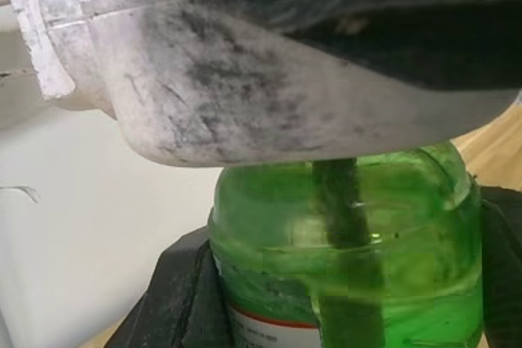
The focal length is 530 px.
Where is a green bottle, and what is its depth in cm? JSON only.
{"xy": [348, 258], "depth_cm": 7.0}
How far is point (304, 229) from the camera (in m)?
0.071
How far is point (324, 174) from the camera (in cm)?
7.1
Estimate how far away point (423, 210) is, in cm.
7.3
